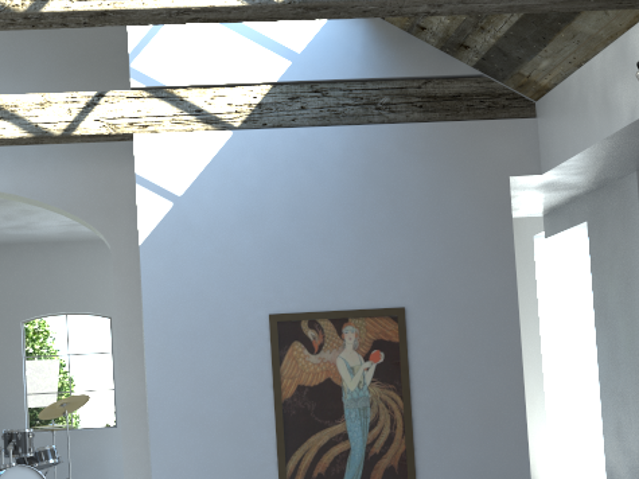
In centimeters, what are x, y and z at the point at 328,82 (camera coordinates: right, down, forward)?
(5, -85, 666)

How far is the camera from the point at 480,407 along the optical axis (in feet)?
21.2

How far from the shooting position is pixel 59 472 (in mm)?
12268

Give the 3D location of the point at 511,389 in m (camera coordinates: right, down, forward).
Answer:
(1.04, 0.81, 6.50)

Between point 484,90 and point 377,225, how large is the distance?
0.97 meters

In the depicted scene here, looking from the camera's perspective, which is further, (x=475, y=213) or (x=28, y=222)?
(x=28, y=222)

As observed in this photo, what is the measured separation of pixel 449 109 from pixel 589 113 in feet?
3.03

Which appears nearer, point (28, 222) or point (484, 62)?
point (484, 62)

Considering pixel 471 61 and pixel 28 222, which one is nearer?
pixel 471 61

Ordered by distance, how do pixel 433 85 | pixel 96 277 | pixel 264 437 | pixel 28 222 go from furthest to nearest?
pixel 96 277 > pixel 28 222 > pixel 433 85 > pixel 264 437

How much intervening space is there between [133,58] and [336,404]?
7.05 ft

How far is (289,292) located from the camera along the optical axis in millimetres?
6398

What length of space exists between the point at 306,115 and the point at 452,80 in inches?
33.0

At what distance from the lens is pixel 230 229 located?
6.40 metres

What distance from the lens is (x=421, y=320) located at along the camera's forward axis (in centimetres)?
648

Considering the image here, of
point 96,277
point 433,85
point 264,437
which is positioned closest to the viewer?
point 264,437

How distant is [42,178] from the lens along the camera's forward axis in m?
7.55

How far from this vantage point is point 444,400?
6.44 meters

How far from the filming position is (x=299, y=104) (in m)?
6.56

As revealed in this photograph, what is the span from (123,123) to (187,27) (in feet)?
2.06

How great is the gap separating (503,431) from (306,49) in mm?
2328

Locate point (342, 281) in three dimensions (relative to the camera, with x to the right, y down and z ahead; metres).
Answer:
(0.12, 0.23, 6.45)

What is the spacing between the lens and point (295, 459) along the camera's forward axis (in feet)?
20.6
